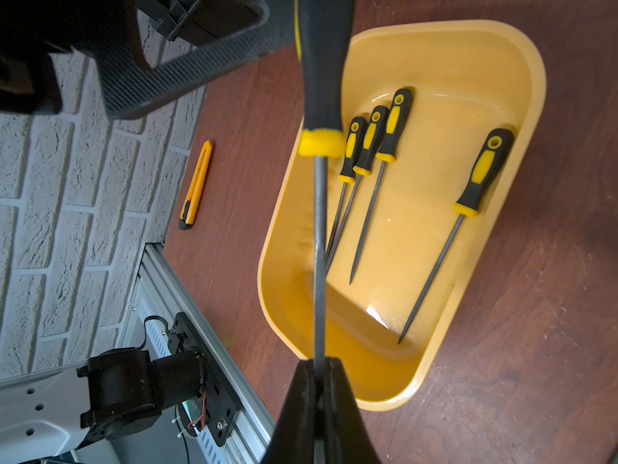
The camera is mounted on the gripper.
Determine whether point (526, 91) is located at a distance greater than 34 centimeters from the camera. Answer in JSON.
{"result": false}
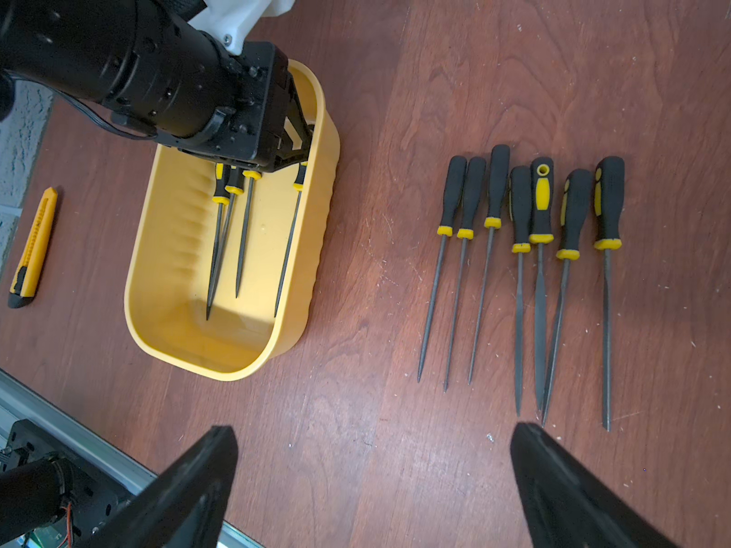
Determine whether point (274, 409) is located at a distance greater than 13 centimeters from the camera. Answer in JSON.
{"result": true}
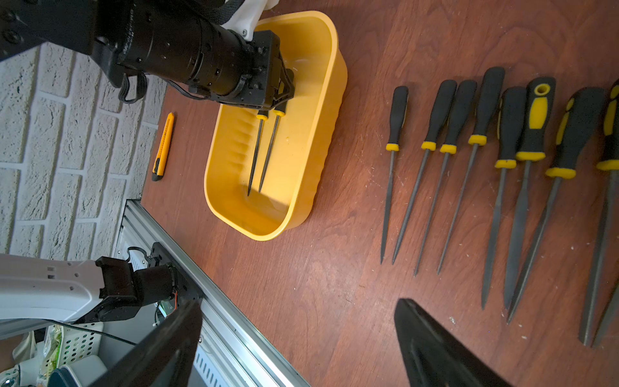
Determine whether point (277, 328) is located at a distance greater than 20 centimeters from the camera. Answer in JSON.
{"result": true}
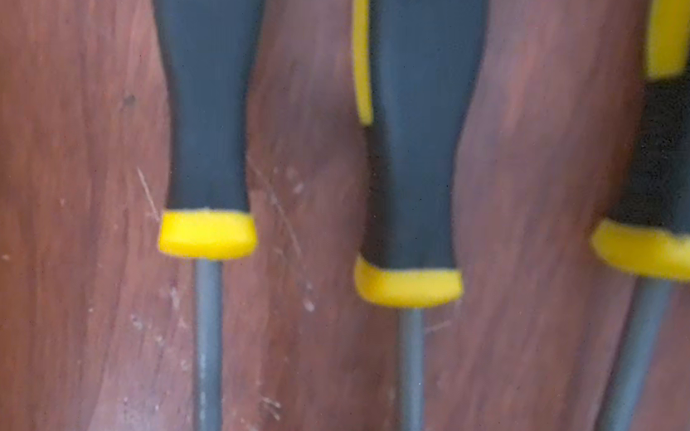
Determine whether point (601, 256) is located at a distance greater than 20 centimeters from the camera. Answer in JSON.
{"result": false}
